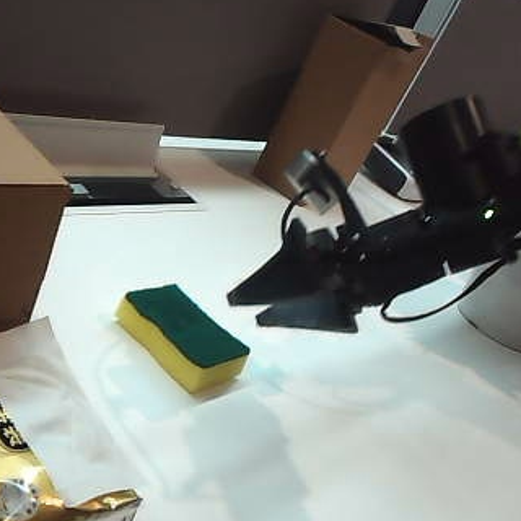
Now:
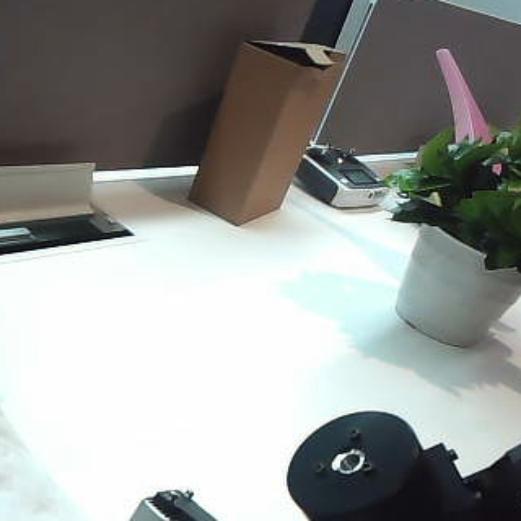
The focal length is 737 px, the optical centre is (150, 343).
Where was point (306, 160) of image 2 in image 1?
[376, 148]
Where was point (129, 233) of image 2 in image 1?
[191, 200]
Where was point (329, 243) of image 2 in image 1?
hidden
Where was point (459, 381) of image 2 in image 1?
[520, 387]
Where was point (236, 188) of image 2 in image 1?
hidden
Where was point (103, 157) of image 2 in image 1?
[172, 121]
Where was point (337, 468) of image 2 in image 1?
moved
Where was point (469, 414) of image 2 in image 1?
out of view
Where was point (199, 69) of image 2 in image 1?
[280, 39]
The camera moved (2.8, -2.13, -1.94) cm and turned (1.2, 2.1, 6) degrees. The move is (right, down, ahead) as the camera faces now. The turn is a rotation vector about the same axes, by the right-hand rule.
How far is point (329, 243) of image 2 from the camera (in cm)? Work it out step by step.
Same point in image 1: hidden, so can't triangulate
Depth ≈ 115.6 cm
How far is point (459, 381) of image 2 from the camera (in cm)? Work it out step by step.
Same point in image 1: (520, 387)
Lens distortion: small
With the camera's turn undone = (520, 387) rotated by (-1.2, -2.1, -6) degrees = (490, 365)
Parallax in x = 490 − 459 = 31 px
Pixels from centre = 490 − 150 = 340 px
Depth = (focal length × move right − pixels from centre × move ahead) / parallax = (737 × 2.8 − 340 × (-1.94)) / 31 = (2063.6 − (-659.6)) / 31 = 2723.2 / 31 = 87.8 cm
